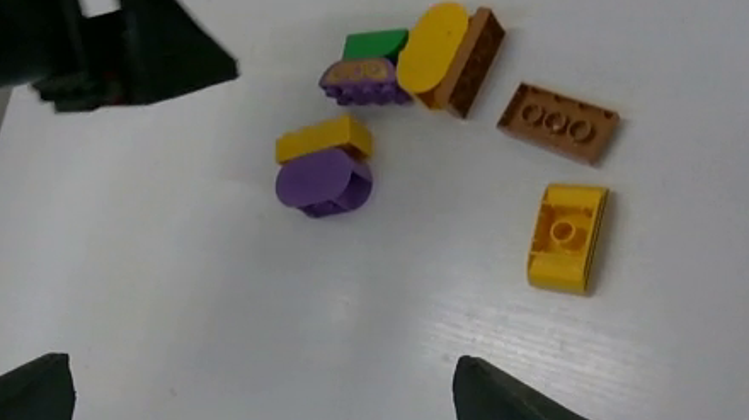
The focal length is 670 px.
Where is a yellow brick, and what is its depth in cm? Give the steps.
Pixel: (343, 131)
Endpoints: (278, 141), (370, 136)
Size in the image = sqrt((370 - 278)**2 + (141 - 136)**2) = 92 px
Actual size ~ 6.8 cm
Distance from the camera = focal length * actual size / size in the image = 670 * 6.8 / 92 = 49.5 cm
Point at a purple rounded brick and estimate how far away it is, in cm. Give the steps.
Pixel: (324, 182)
Endpoints: (277, 195), (370, 172)
Size in the image = sqrt((370 - 277)**2 + (195 - 172)**2) = 96 px
Actual size ~ 6.8 cm
Distance from the camera = focal length * actual size / size in the image = 670 * 6.8 / 96 = 47.5 cm
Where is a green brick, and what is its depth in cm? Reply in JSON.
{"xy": [371, 43], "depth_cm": 46.2}
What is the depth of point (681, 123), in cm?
36.7
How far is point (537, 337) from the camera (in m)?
0.390
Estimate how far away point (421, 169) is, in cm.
45.5
